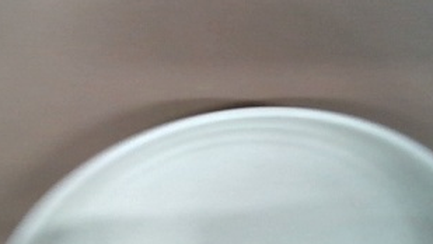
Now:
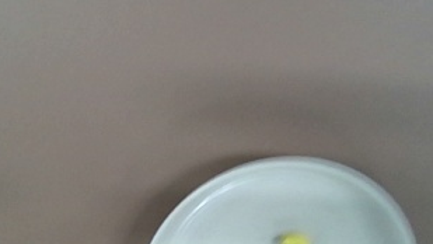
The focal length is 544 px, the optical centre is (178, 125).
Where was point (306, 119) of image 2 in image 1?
[278, 25]
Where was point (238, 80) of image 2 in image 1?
out of view
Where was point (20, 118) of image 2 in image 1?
out of view
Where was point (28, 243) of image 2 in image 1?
out of view
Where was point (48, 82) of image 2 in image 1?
out of view
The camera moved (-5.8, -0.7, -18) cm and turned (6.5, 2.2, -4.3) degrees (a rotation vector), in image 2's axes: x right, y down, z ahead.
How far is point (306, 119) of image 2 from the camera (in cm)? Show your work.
Same point in image 1: (278, 25)
Lens distortion: small
Corrected for the turn = (278, 25) rotated by (-6.5, -2.2, 4.3) degrees = (260, 95)
Disparity in x = 260 - 306 = -46 px
Pixels from centre = 260 - 178 = 82 px
Depth = (focal length · move right - pixels from centre · move ahead) / disparity = (544 · (-5.8) - 82 · (-18)) / (-46) = (-3155.2 - (-1476)) / (-46) = -1679.2 / (-46) = 36.5 cm
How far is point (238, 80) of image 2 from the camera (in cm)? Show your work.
Same point in image 1: out of view, so can't triangulate
Depth ≈ 36.4 cm
